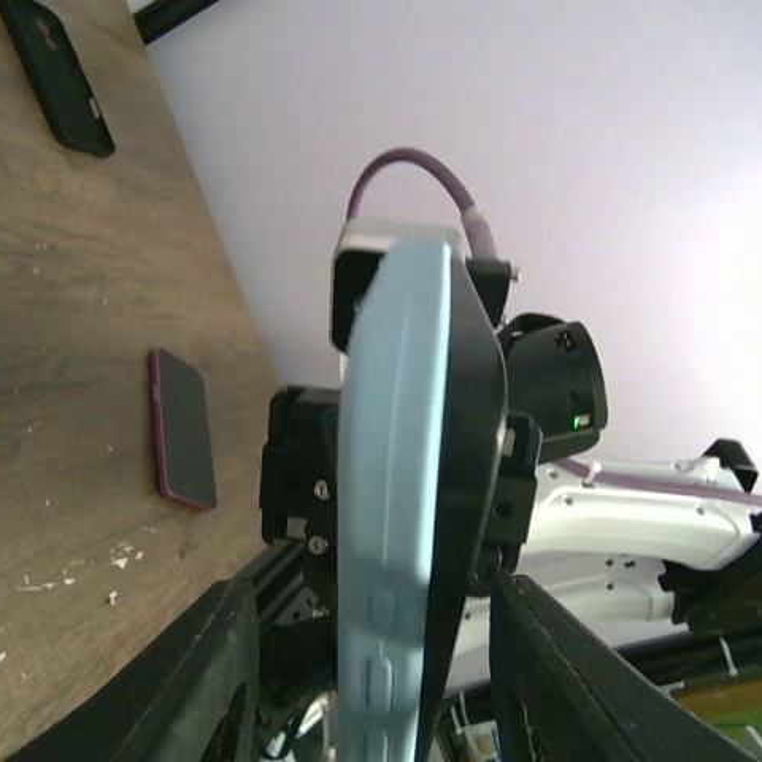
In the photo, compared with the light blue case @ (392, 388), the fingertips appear lower.
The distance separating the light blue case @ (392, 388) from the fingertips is 4.0 cm.
